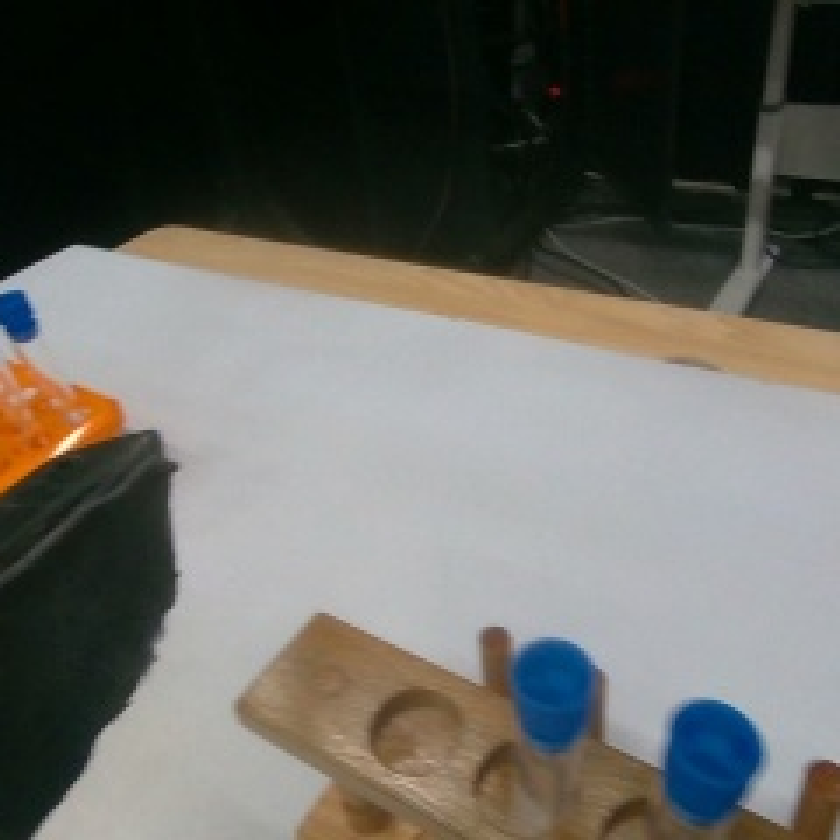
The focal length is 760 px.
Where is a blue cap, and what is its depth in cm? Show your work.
Location: (551, 666)
Edges: (553, 638), (553, 750)
Size in pixels = 750 - 638 = 112 px
Actual size ≈ 2.1 cm
Depth = focal length * actual size / size in pixels = 760 * 2.1 / 112 = 14.2 cm
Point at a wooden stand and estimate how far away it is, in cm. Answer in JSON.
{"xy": [372, 712], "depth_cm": 18.6}
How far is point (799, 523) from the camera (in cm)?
33.4
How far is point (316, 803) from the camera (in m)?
0.240
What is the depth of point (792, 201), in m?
2.059
